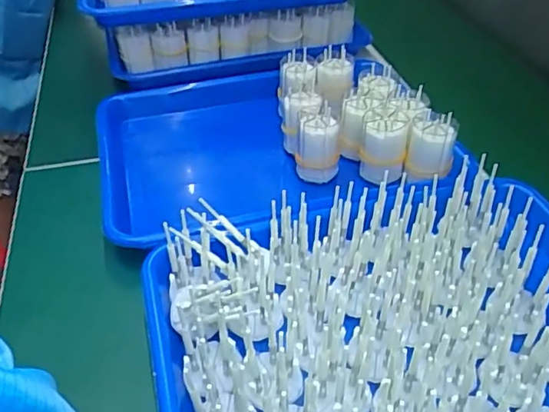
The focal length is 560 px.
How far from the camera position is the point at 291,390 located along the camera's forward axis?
354mm

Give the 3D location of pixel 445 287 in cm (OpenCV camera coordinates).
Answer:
(12.4, 5.9, 40.8)

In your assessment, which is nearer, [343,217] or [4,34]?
[343,217]

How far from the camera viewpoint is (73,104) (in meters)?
0.986

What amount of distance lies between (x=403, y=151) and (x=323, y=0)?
26.0 cm

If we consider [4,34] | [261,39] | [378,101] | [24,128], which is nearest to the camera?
[378,101]

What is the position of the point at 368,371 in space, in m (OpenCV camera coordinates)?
(0.061, 0.107, 0.365)

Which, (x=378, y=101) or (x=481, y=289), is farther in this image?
(x=378, y=101)

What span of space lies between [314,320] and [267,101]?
1.047ft

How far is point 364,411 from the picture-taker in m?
0.343

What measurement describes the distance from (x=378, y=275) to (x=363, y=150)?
14.8 cm

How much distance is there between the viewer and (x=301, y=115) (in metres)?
0.520

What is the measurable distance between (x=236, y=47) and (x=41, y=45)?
1.467ft

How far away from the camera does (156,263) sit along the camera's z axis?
0.421 metres

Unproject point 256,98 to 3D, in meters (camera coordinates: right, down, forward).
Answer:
(-0.021, -0.122, 0.640)

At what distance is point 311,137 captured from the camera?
0.500 m

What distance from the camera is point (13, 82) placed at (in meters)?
0.958

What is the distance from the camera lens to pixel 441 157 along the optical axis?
0.501 m

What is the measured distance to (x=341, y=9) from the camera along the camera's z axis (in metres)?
0.733

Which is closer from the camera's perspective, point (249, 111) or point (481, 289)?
point (481, 289)

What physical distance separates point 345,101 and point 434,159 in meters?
0.101

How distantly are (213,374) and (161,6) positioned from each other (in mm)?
435

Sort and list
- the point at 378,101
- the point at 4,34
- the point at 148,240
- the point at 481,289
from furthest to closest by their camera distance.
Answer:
the point at 4,34
the point at 378,101
the point at 148,240
the point at 481,289
